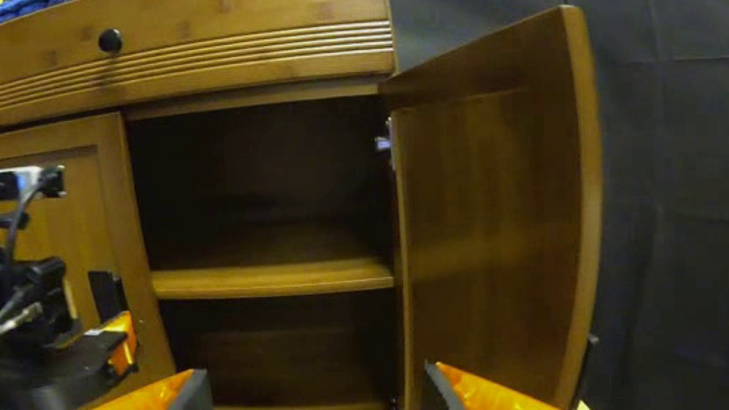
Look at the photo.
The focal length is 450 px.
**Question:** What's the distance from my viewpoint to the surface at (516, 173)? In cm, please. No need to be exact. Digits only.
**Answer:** 21

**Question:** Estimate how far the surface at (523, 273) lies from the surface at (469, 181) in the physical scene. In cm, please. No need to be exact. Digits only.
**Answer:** 8

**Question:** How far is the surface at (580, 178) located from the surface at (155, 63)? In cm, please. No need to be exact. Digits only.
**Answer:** 39

